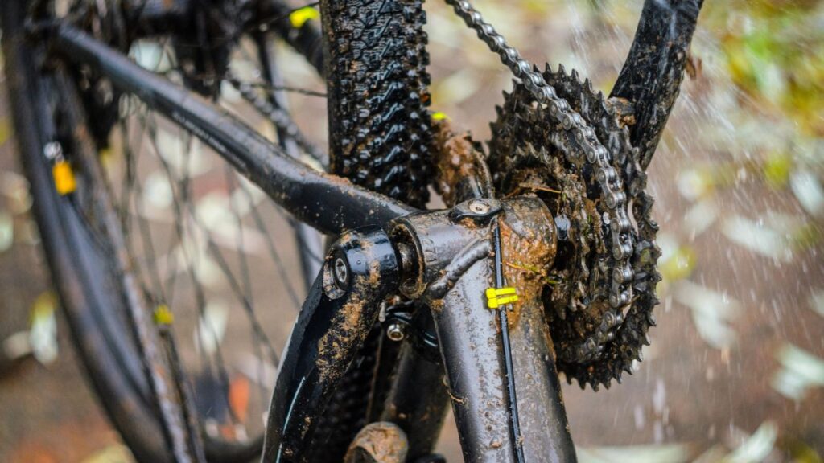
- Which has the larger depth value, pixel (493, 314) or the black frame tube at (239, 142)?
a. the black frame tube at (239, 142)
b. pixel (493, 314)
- a
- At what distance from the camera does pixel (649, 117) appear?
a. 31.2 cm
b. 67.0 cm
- b
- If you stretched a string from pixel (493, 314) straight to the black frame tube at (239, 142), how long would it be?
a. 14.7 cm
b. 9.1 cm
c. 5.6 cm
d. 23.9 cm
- d
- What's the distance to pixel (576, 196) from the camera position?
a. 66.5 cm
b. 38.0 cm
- a
